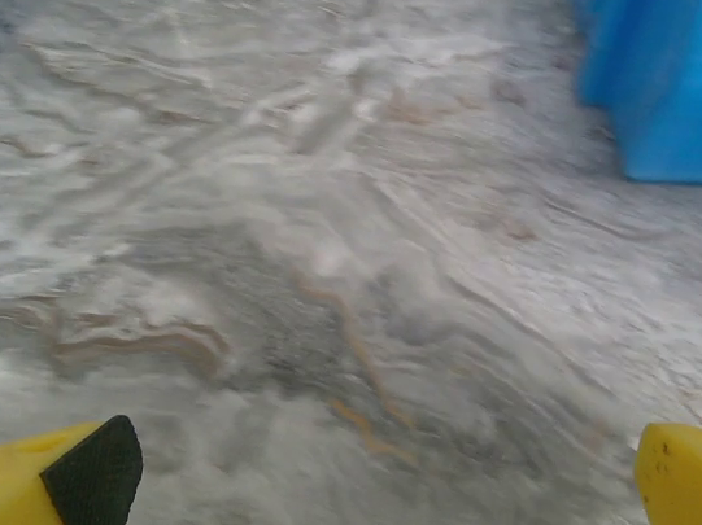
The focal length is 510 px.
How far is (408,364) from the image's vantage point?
149mm

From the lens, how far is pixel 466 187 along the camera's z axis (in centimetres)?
18.5

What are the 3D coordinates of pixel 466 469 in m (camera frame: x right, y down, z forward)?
(0.030, 0.054, 0.132)

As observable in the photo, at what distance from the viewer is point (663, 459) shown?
0.08 meters

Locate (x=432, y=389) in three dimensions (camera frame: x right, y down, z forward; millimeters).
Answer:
(23, 36, 144)

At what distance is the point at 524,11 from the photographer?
247mm

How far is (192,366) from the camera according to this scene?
0.15 metres

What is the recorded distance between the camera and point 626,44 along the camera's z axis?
0.17 meters

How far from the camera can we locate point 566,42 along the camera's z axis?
23.2cm

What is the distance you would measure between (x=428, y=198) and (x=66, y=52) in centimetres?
18.8

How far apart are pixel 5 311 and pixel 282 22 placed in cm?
17.5

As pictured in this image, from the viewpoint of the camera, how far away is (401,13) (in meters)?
0.25

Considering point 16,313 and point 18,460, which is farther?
point 16,313

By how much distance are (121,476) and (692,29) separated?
0.534 feet

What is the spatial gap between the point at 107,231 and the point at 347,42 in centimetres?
13.7

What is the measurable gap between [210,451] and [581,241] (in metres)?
0.13

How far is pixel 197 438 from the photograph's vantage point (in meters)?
0.14

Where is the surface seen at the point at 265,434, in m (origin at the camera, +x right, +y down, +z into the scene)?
(-0.023, 0.047, 0.140)

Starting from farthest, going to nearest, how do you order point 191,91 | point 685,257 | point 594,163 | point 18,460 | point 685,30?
point 191,91
point 594,163
point 685,257
point 685,30
point 18,460

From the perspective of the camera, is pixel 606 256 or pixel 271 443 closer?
pixel 271 443

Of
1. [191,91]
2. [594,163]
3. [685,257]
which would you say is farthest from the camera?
[191,91]

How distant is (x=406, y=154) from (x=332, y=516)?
0.13 m

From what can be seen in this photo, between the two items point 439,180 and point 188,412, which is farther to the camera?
point 439,180
